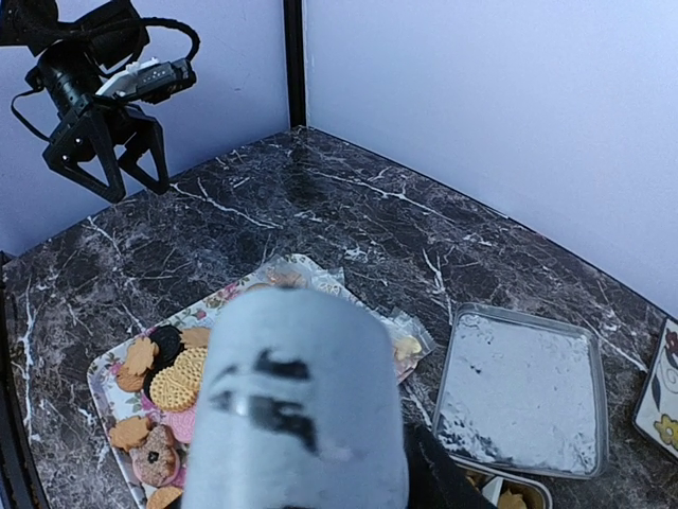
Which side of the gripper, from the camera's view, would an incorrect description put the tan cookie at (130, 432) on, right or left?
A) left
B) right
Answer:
B) right
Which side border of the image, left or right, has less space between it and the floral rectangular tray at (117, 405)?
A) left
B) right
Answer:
A) left
